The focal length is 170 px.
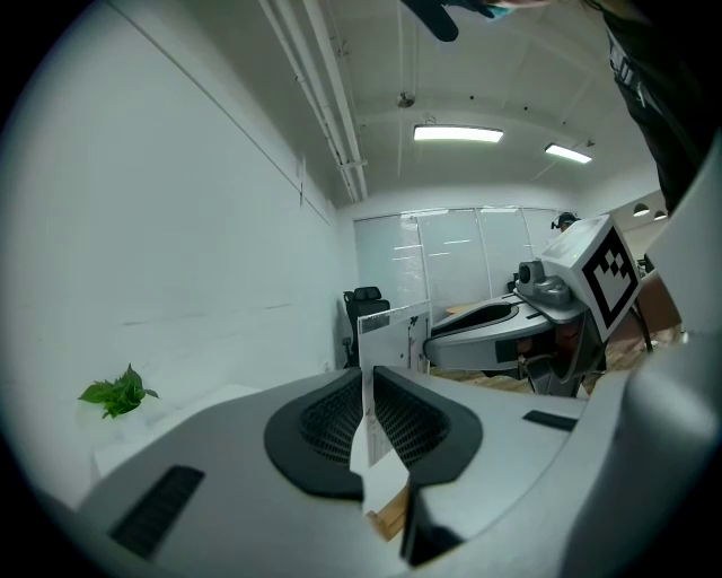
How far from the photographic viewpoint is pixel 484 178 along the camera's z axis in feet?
7.102

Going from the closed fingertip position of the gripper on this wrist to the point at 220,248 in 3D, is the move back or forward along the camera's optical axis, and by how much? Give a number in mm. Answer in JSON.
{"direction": "forward", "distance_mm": 491}

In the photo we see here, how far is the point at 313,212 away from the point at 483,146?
3.115 meters

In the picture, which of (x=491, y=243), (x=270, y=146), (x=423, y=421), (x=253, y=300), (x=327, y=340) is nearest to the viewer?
(x=423, y=421)

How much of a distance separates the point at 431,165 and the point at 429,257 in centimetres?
152.7

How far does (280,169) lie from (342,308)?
1.736m

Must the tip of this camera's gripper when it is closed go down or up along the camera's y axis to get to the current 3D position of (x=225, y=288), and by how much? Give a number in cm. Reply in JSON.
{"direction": "up", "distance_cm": 5.2}

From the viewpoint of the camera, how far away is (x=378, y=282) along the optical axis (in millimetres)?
2408

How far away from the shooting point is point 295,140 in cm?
124.7

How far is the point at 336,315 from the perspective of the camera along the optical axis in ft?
6.701

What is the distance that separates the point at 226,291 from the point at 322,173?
2.013 meters

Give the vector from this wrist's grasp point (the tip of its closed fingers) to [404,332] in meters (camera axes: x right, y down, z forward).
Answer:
(0.026, -0.016, 0.028)

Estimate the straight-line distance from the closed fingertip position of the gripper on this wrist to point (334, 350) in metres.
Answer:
1.850

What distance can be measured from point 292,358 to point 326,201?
1.892 m

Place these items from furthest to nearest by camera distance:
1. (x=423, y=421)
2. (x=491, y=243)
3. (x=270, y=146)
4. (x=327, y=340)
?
1. (x=491, y=243)
2. (x=327, y=340)
3. (x=270, y=146)
4. (x=423, y=421)

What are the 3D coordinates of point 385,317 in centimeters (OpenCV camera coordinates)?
(1.7, 2.3, 12.8)

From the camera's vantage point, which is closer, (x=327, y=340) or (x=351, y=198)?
(x=327, y=340)

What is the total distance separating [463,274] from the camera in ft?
7.392

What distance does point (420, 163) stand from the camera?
7.488 feet

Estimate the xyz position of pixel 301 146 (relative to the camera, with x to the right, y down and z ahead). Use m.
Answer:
(-0.624, -1.445, 1.388)

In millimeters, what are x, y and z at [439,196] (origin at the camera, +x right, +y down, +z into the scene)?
(1146, -1375, 2272)

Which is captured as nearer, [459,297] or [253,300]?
[253,300]

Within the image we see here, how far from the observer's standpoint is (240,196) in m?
0.706

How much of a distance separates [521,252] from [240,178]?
135.80 inches

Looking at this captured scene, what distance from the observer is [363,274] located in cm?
242.5

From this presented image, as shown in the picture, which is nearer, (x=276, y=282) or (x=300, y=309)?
(x=276, y=282)

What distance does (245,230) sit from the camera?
2.464 ft
